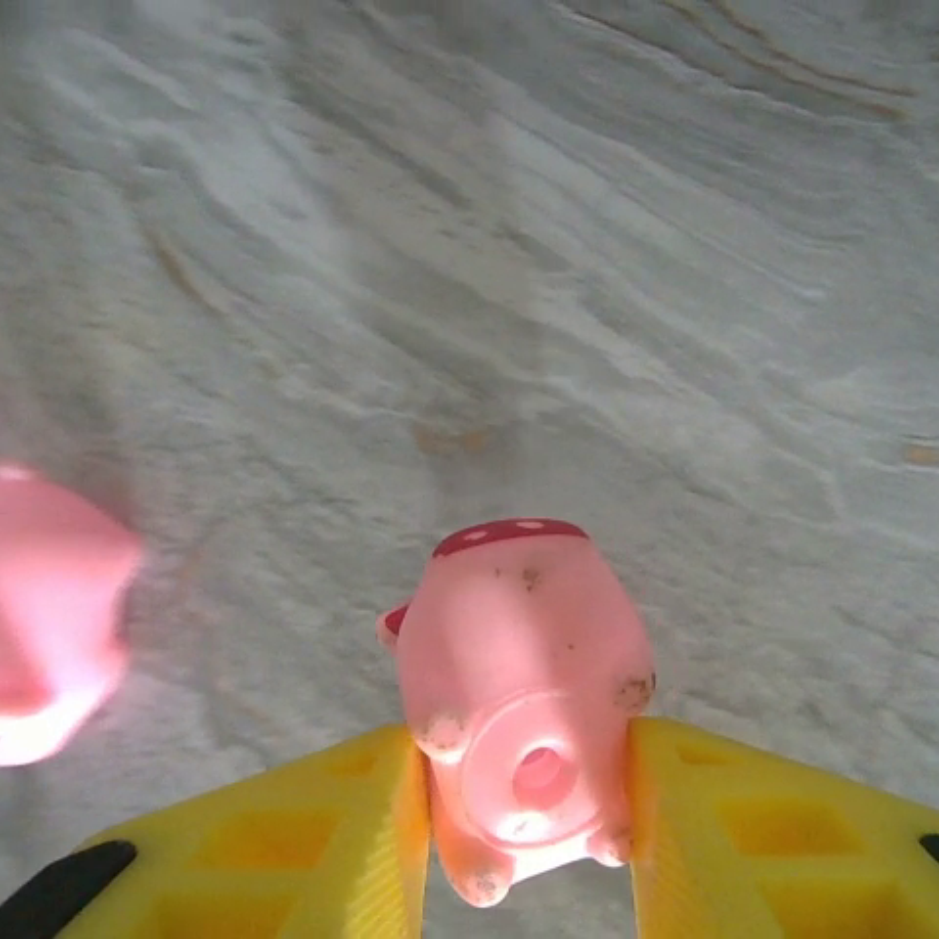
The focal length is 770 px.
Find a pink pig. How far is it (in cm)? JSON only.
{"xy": [519, 644], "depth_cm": 8.5}
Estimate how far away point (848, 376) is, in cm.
11.3
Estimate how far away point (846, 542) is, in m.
0.112
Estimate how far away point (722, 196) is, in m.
0.118
